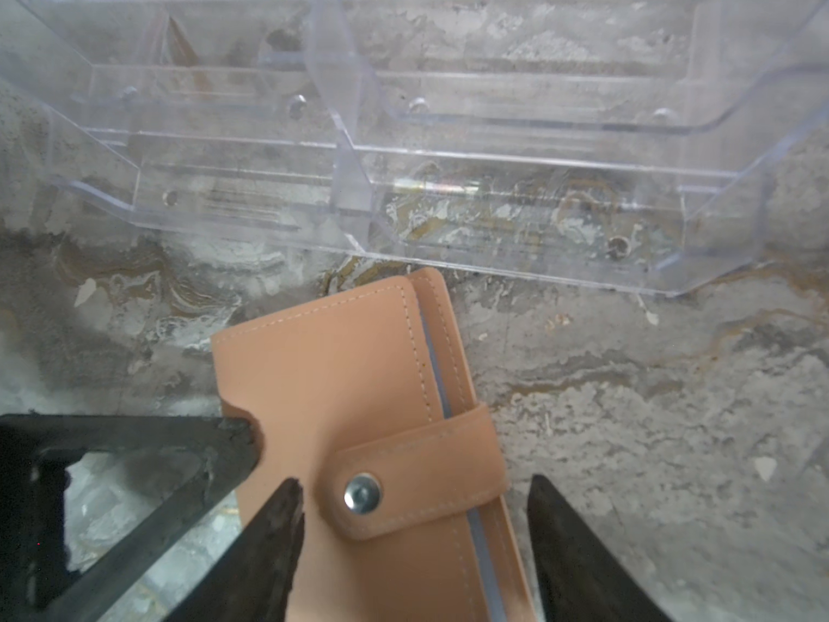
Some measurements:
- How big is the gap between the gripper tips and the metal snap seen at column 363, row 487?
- 1.5cm
